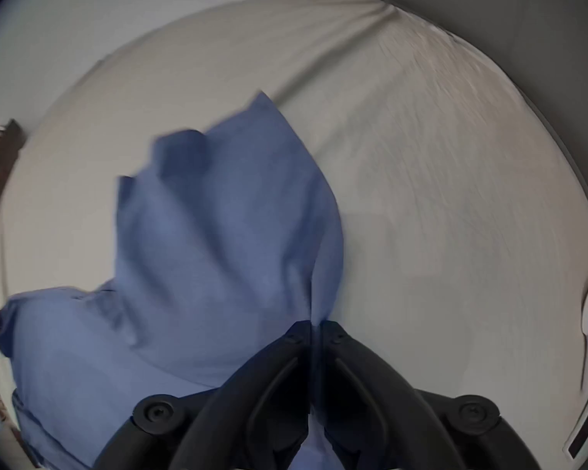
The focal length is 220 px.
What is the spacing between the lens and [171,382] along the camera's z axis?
11.7 cm

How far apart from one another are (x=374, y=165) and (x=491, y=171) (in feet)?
0.371

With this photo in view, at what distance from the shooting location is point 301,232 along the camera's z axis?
0.434ft

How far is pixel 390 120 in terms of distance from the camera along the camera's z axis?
0.158 meters

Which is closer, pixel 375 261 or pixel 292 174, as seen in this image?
pixel 375 261

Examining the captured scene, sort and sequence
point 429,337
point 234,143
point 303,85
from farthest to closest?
point 303,85 → point 234,143 → point 429,337

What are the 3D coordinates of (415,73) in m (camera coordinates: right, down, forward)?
(0.143, -0.198, 0.190)

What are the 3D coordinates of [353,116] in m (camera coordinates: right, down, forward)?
(0.049, -0.101, 0.162)

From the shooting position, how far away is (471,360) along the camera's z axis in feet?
0.287

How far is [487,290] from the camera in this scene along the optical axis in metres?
0.101

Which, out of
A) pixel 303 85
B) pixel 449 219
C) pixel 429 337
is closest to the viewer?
pixel 429 337

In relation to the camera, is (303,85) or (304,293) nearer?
(304,293)

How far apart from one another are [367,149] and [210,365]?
182 mm

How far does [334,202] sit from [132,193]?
167mm

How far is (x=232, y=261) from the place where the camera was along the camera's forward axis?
0.445 ft

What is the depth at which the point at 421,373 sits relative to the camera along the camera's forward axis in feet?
0.301

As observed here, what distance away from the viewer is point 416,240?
0.392 ft

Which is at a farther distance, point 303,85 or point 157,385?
point 303,85

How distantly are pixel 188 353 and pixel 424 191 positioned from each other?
0.192m

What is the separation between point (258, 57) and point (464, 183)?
0.927ft

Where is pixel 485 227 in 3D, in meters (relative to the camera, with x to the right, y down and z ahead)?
(0.135, -0.005, 0.116)

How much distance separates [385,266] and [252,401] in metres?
0.097

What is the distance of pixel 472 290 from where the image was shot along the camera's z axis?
103 mm
